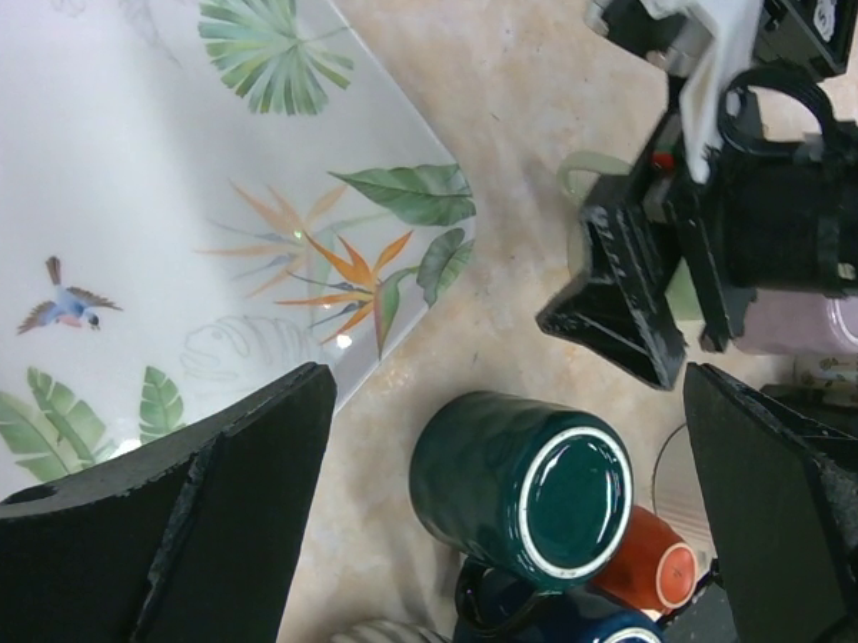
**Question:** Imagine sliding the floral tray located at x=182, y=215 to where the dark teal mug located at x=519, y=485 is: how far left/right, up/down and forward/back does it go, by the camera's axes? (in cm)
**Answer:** Right: 14.7 cm, down: 11.7 cm and forward: 0.1 cm

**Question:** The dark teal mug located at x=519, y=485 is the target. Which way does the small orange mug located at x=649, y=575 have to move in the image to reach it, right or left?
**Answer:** Left

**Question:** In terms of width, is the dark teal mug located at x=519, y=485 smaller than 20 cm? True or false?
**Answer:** True

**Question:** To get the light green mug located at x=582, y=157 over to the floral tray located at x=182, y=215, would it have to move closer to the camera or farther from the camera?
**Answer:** Closer

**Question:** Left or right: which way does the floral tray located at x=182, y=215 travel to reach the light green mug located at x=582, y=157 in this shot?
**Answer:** Right

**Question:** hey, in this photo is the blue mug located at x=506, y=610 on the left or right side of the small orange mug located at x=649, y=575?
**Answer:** Left

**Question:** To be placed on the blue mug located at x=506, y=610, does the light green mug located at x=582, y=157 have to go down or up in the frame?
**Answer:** Down

